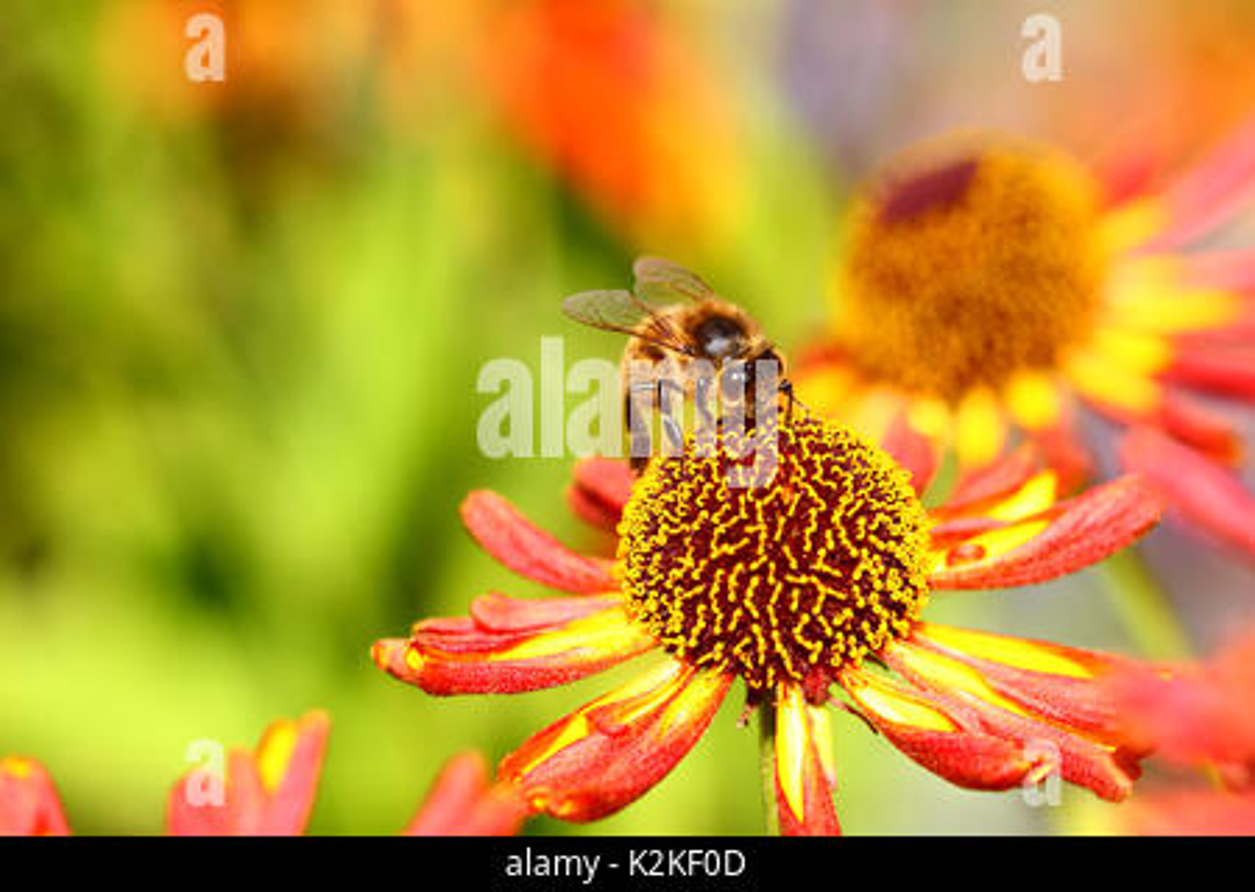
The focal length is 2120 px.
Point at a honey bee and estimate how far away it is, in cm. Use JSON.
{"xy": [679, 347], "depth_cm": 13.8}
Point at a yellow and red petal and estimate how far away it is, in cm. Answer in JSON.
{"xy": [514, 645], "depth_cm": 11.6}
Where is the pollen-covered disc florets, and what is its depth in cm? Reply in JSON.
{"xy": [776, 553], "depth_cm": 11.7}
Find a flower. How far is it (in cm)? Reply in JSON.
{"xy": [787, 620], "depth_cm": 11.6}
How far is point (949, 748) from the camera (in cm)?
10.5
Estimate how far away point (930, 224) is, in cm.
17.8
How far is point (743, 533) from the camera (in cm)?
11.7
